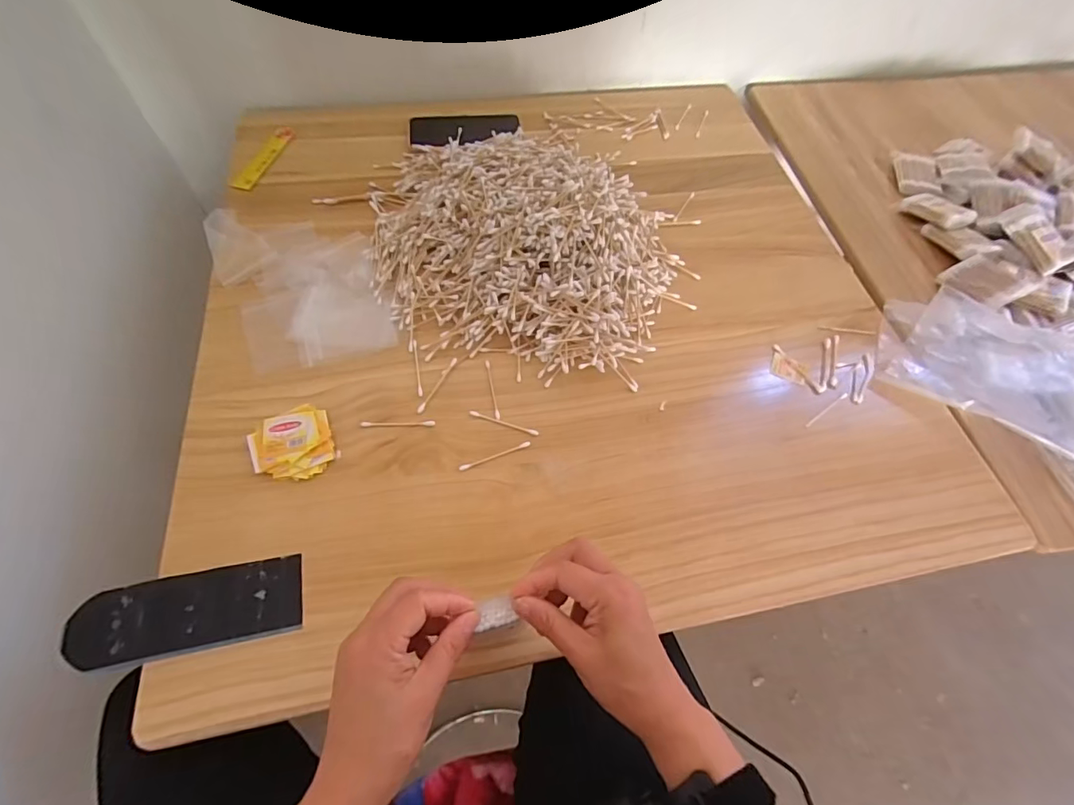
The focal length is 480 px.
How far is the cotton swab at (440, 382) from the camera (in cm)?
49.4
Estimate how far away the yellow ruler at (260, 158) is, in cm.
66.6
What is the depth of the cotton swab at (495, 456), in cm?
45.9
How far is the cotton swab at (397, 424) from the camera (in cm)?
46.9
